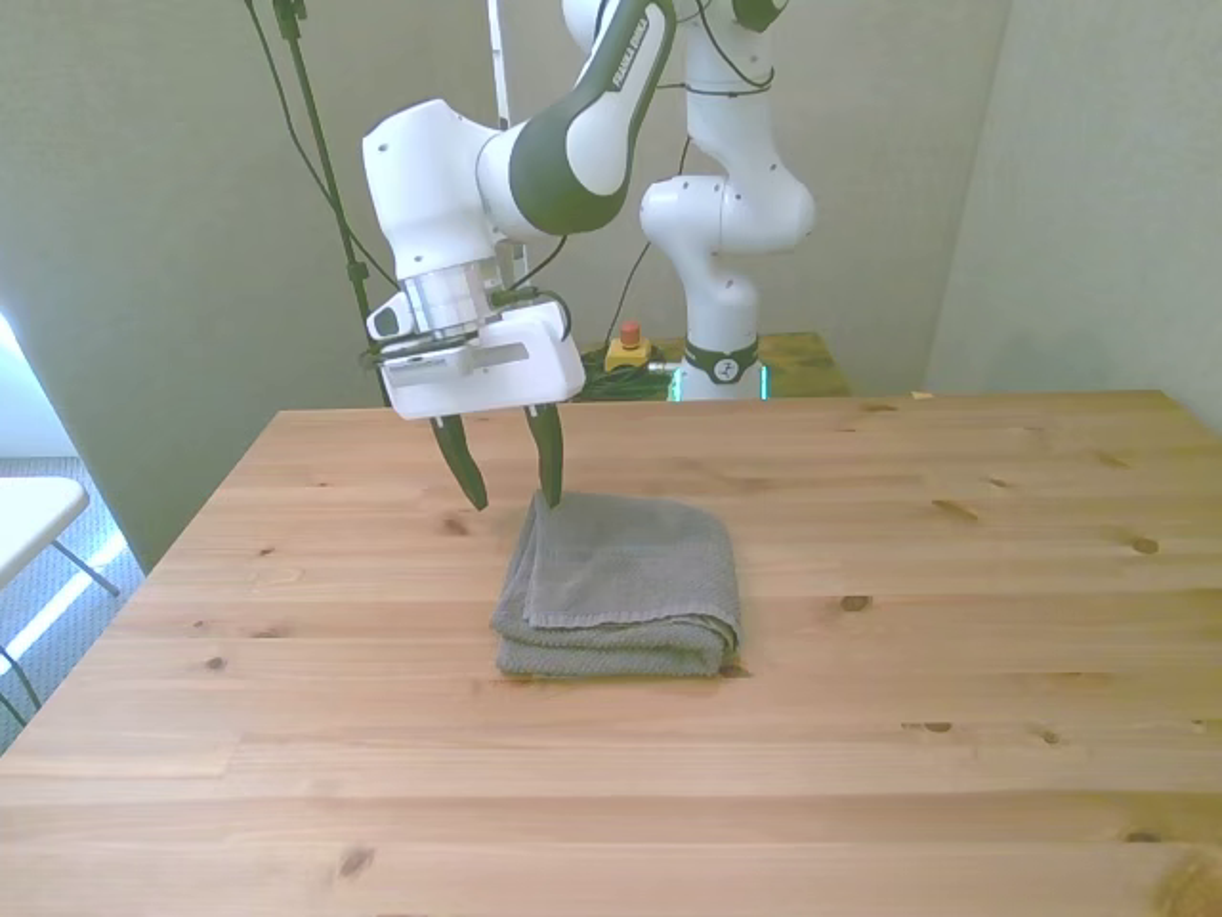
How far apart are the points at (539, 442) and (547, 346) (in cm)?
9.1
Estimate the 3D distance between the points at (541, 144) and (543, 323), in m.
0.135
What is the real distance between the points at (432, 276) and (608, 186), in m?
0.158
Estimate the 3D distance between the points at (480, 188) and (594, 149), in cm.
11.5
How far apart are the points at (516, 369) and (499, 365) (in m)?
0.017
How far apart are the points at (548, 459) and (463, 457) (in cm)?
9.4
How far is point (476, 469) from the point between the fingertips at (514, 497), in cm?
5.0
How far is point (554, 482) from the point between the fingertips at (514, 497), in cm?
5.1
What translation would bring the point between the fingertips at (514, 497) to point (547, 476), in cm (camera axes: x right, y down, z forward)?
3.4, -2.1, -4.0
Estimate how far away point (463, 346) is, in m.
0.655
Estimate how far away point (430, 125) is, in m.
0.593
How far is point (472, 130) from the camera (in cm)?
64.1
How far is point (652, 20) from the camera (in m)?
0.648
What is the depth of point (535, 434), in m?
0.663
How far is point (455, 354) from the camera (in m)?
0.665
